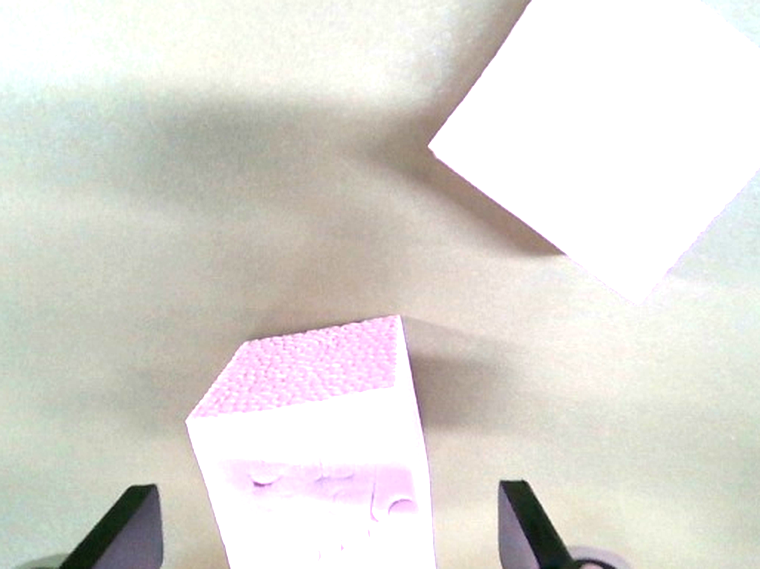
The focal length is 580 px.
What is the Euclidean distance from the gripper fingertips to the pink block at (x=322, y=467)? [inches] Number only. 0.4
